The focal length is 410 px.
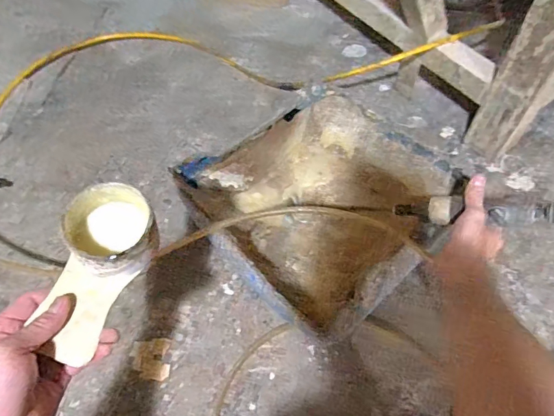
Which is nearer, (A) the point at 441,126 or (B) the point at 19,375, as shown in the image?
(B) the point at 19,375

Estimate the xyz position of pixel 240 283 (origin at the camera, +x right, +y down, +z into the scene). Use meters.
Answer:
(-0.065, 0.134, 0.735)

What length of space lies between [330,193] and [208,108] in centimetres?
36.4

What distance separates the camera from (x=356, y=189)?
81.1 cm

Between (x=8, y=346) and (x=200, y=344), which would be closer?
(x=8, y=346)

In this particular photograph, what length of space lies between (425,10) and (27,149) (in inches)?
33.84

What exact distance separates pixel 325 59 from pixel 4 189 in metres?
0.781

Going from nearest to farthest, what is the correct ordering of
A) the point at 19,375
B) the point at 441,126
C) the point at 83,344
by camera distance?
the point at 19,375
the point at 83,344
the point at 441,126

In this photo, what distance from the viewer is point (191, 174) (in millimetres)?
757

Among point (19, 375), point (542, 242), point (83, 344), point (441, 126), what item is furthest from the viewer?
point (441, 126)

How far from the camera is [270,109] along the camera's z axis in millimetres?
950

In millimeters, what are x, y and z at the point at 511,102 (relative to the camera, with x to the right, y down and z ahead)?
(416, -187, 733)

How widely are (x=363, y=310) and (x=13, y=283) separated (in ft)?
2.106

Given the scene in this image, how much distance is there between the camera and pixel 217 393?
648mm

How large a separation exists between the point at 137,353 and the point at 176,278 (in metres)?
0.140

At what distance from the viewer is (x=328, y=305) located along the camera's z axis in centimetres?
67.9

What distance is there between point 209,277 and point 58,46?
799 mm

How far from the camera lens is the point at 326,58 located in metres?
1.020

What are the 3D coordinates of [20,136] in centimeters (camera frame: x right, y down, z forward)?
(-57.8, -16.2, 93.1)

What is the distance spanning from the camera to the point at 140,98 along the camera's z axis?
99.0 cm

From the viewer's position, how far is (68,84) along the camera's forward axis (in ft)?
3.344

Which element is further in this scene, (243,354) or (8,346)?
(243,354)

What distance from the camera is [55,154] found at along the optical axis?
0.894m
